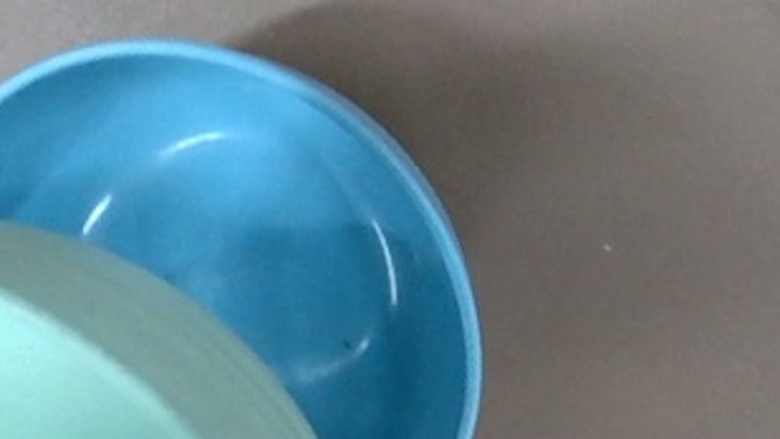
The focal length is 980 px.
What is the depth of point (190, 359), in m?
0.131
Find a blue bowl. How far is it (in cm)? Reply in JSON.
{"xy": [213, 167], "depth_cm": 24.7}
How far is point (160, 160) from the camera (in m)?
0.247
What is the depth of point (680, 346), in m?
0.247
